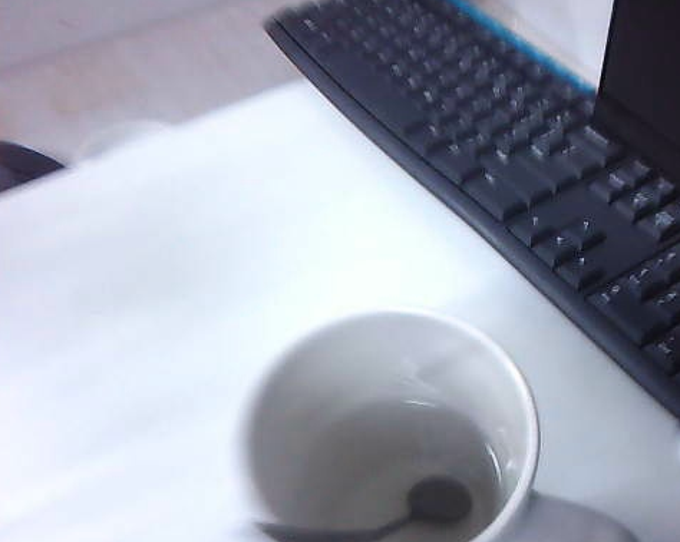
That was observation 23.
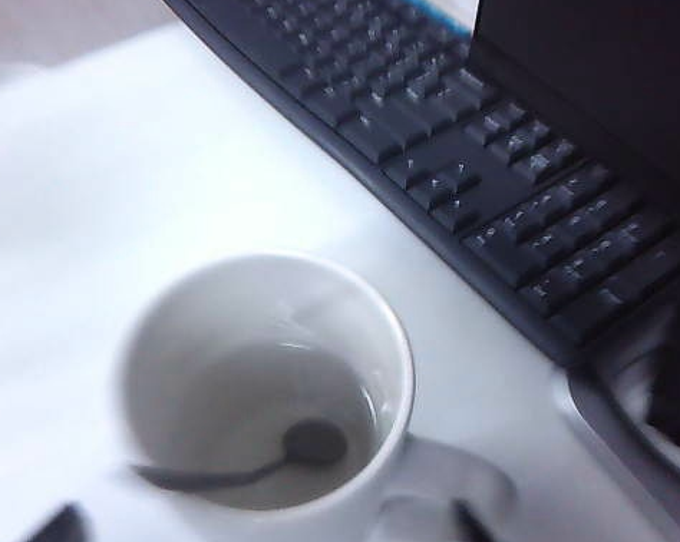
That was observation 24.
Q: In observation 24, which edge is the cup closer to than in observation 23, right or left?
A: left
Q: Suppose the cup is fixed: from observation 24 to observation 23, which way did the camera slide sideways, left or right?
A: left
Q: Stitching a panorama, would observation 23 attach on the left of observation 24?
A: yes
